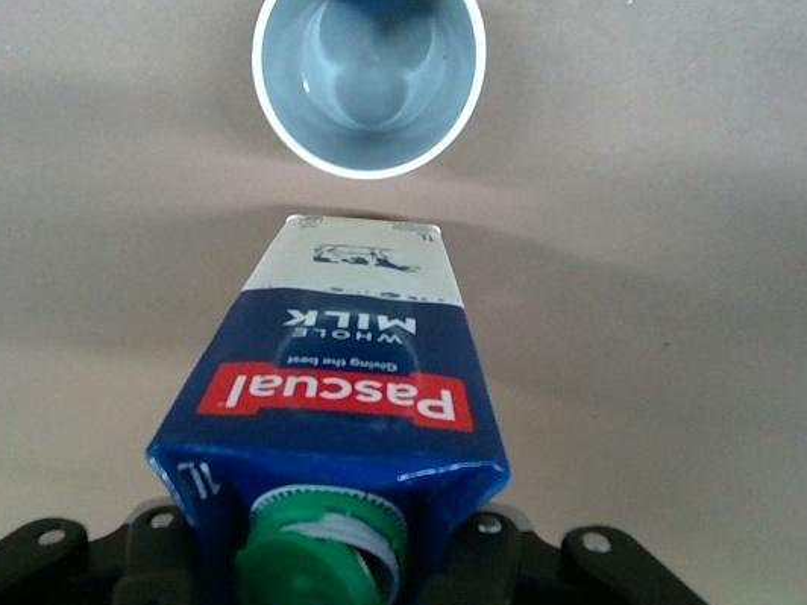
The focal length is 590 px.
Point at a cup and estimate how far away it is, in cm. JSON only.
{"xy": [367, 43], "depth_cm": 29.1}
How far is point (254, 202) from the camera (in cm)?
32.1
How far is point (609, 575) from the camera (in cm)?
9.9
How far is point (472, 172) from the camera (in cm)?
31.1
